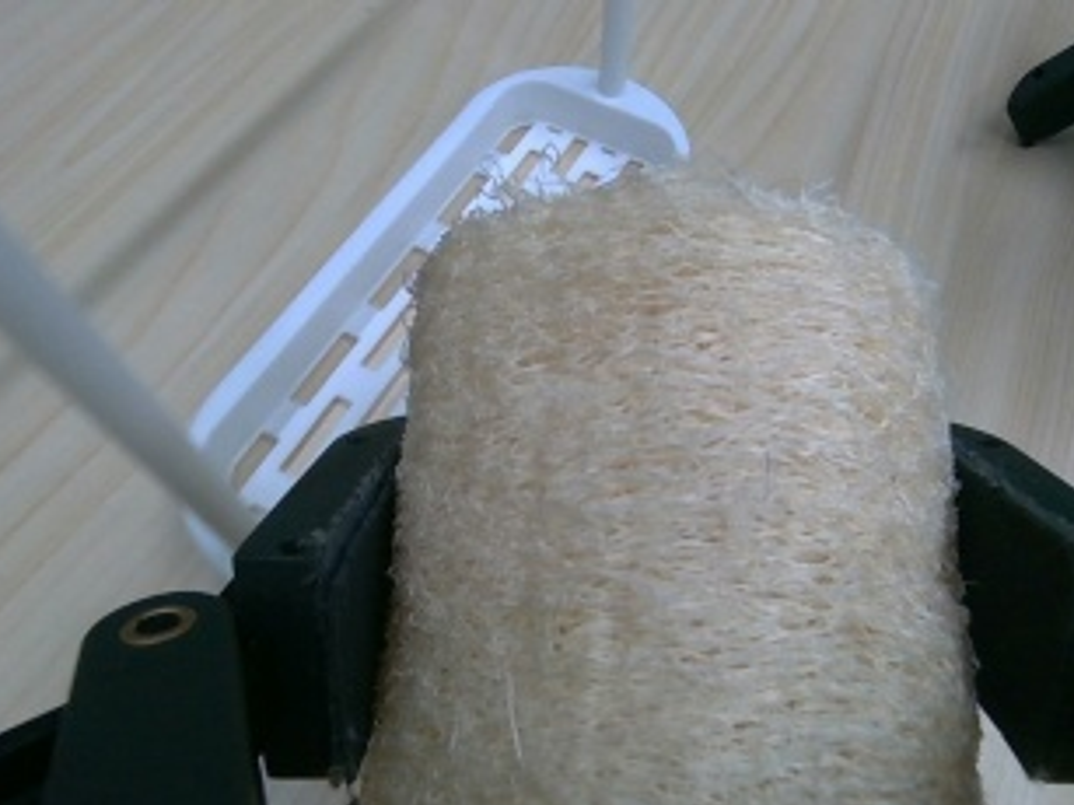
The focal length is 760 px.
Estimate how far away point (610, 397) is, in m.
0.07
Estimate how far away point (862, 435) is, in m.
0.07
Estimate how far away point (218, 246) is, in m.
0.21
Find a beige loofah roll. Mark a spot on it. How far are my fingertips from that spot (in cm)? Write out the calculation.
Where the fingertips would meet: pixel (659, 470), depth ~ 11.4 cm
Beige loofah roll: pixel (680, 663), depth ~ 6.2 cm
Ahead = object depth - fingertip depth = 6.2 - 11.4 = -5.2 cm
Right of the fingertips ~ -0.3 cm
Down from the fingertips ~ 1.2 cm
Distance = sqrt(ahead**2 + right**2 + down**2) = sqrt((-5.2)**2 + (-0.3)**2 + 1.2**2) = 5.3 cm
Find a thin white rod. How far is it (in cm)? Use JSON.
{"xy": [138, 428], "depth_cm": 10.0}
